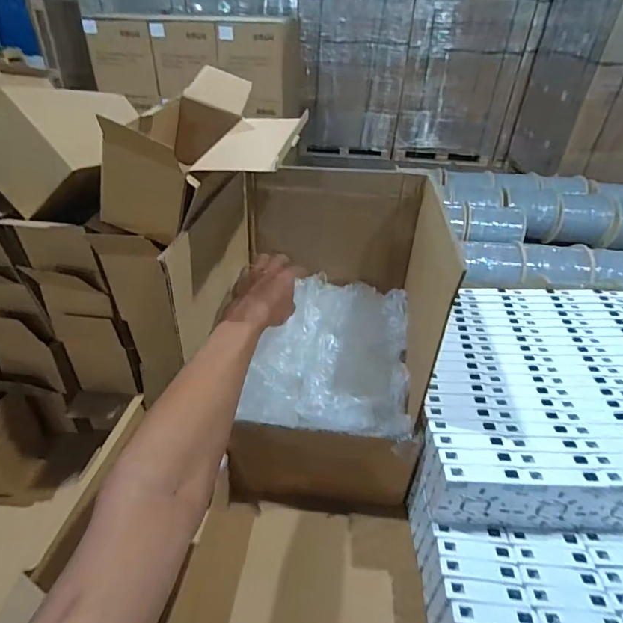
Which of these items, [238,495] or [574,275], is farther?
[574,275]

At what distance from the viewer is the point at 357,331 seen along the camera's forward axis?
0.641 m

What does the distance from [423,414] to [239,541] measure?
29.3cm

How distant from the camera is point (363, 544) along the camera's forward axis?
0.554 m

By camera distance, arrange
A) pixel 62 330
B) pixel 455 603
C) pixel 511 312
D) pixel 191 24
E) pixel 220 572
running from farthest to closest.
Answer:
pixel 191 24, pixel 511 312, pixel 62 330, pixel 220 572, pixel 455 603

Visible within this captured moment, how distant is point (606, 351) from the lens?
0.635 meters

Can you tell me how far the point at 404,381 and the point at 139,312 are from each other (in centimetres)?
36.3

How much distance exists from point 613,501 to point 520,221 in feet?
7.453

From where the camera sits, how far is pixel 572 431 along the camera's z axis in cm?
51.7

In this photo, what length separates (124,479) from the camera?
283 millimetres

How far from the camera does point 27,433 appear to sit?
0.614 m

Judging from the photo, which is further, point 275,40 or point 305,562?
point 275,40

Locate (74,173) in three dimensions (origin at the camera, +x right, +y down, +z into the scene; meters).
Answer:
(-0.243, -0.141, 0.434)

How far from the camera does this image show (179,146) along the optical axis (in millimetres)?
641

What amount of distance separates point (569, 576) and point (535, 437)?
146 millimetres

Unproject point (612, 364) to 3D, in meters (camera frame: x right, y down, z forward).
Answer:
(0.427, 0.076, 0.613)

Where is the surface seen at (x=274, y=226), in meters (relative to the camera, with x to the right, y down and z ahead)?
(-0.060, -0.138, 0.696)

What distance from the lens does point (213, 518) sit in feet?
1.876

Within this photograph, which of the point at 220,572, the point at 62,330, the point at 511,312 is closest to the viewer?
the point at 220,572

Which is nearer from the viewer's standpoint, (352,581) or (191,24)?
(352,581)

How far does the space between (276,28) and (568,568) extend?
8.305 ft

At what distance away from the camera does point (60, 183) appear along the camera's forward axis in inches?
17.15

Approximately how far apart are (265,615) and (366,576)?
0.131 meters
